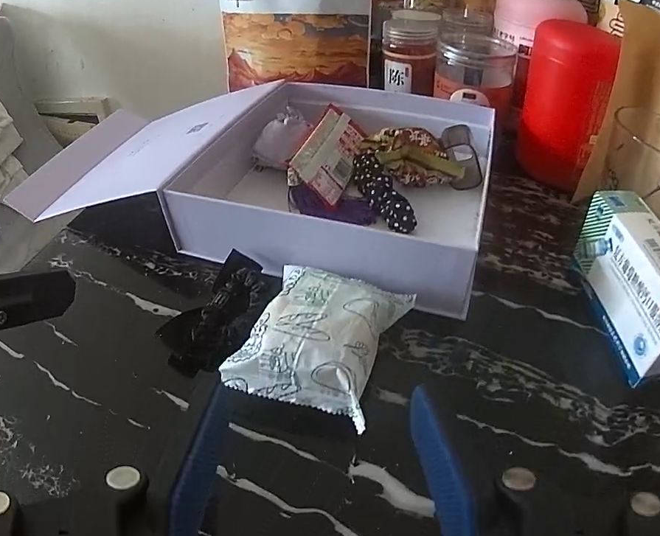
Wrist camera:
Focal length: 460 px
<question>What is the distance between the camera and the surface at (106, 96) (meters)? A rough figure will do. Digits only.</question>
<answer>0.89</answer>
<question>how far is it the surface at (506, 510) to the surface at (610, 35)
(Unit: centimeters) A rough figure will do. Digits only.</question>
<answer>44</answer>
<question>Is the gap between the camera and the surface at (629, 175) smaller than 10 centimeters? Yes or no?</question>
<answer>No.</answer>
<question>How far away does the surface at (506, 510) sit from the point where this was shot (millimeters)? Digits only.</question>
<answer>69</answer>
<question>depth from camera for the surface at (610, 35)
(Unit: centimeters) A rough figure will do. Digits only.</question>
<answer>33</answer>
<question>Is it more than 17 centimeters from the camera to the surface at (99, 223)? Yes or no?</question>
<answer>Yes.</answer>
